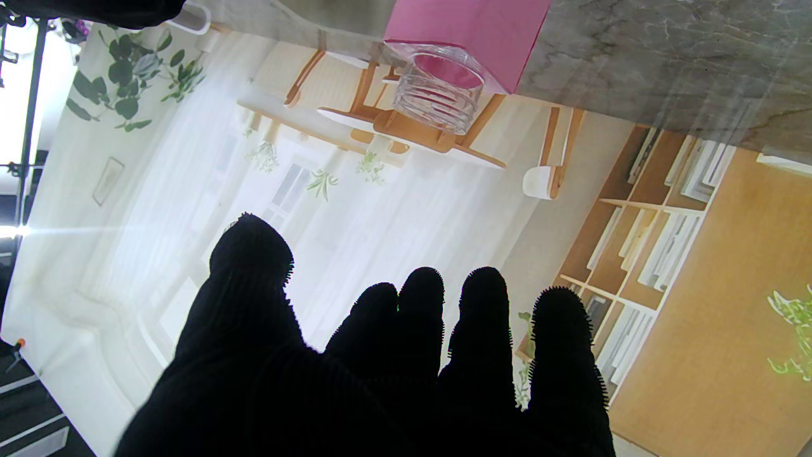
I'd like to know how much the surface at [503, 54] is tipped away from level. 87 degrees
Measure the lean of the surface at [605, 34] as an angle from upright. 90 degrees
